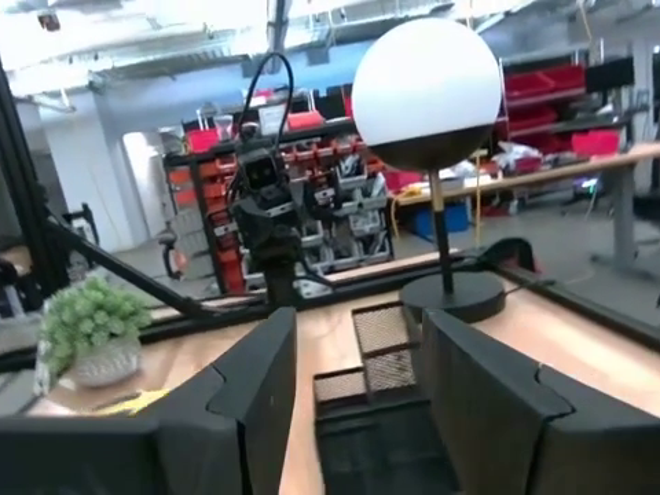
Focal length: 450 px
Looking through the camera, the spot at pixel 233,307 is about 78.1 cm away.
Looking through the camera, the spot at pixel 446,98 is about 53.9 cm away.
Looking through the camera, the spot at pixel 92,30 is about 401.9 cm away.
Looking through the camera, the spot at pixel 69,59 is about 433.7 cm away.
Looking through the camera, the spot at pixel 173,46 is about 455.4 cm away.
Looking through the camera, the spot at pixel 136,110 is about 503.1 cm away.
